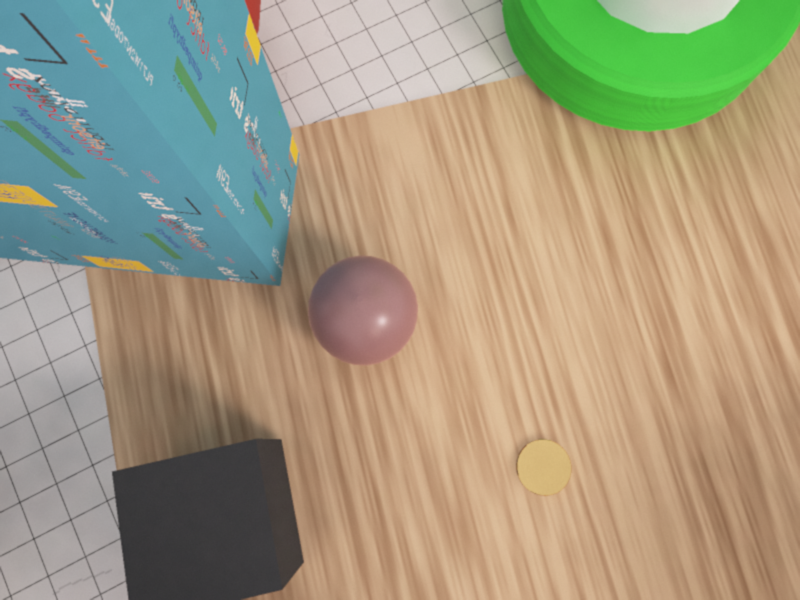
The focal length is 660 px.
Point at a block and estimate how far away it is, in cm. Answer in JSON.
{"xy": [209, 524], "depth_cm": 20.0}
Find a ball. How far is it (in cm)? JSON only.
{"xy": [363, 310], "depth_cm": 22.0}
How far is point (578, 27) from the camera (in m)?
0.247
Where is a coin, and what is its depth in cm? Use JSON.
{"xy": [543, 467], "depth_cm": 24.6}
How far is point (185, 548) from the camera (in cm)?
19.9
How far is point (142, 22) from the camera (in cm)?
11.8
